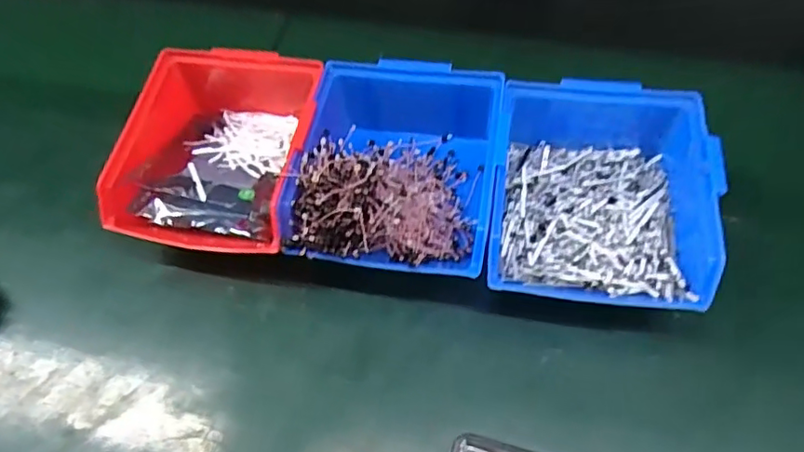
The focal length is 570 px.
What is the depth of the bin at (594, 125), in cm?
36.6
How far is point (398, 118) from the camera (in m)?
0.34
